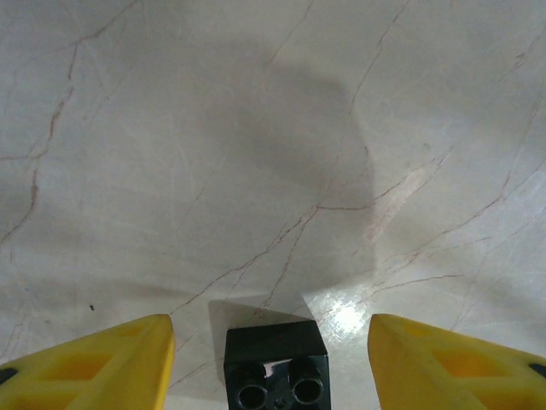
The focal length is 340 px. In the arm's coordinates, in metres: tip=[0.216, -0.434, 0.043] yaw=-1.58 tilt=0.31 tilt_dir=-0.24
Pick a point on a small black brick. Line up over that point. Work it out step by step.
Small black brick: pixel (275, 366)
Where the gripper would land: (265, 299)
Gap right in the image ≈ 0.002 m
Gap up in the image ≈ -0.013 m
Image right, in the arm's axes = (cos(yaw), sin(yaw)) = (cos(-1.58), sin(-1.58)) = (-0.009, -1.000)
Image up, in the arm's axes = (-sin(yaw), cos(yaw)) = (1.000, -0.009)
Move = gap right * image right + gap up * image up = 0.002 * (-0.009, -1.000) + (-0.013) * (1.000, -0.009) = (-0.013, -0.002) m
Target = tip + move = (0.216, -0.434) + (-0.013, -0.002) = (0.203, -0.436) m
Distance to move = sqrt((-0.013)^2 + (-0.002)^2) = 0.013 m
Lined up before moving (within 0.02 m)? 0.013 < 0.02, so yes
